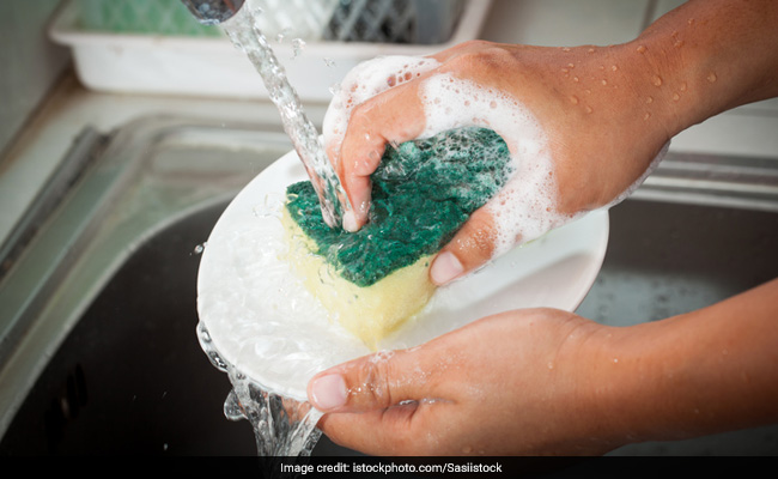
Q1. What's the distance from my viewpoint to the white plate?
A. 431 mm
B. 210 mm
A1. A

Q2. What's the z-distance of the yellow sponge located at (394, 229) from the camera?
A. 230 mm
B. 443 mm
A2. B

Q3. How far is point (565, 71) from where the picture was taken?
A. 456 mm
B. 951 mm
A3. A

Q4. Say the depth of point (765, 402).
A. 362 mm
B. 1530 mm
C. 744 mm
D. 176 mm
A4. A

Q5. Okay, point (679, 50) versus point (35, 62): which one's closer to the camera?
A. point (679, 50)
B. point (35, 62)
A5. A

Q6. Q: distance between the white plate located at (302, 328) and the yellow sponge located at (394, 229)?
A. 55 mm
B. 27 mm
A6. A

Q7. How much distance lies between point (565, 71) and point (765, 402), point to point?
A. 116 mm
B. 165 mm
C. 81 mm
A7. B

